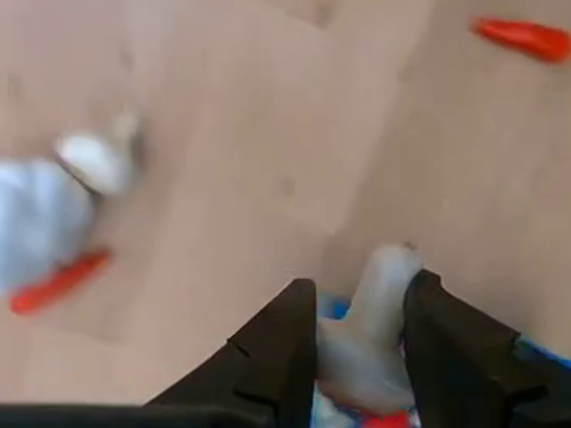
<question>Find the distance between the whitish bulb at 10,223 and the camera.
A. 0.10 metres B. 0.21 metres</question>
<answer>B.</answer>
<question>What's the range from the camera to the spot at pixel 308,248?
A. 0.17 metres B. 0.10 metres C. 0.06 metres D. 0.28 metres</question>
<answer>D.</answer>
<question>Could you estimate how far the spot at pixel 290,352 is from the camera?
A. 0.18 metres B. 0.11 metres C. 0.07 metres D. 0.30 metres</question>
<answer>C.</answer>
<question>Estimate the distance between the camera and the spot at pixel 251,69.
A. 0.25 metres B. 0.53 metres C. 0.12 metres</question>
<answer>A.</answer>
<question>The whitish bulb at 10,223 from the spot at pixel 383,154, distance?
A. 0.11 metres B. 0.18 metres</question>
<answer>B.</answer>
